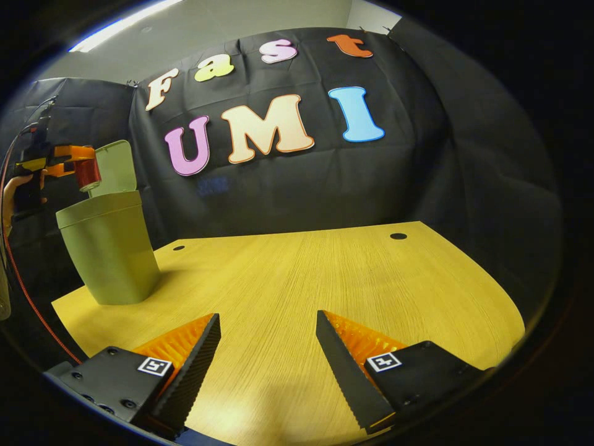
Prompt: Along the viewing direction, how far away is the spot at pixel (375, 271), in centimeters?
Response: 39 centimeters

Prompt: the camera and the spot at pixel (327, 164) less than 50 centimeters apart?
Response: no

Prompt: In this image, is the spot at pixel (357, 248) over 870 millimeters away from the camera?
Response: no

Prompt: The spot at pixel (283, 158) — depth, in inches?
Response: 28 inches

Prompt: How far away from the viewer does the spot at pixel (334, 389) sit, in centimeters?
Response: 14 centimeters

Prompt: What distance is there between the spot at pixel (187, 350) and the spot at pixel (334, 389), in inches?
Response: 7 inches

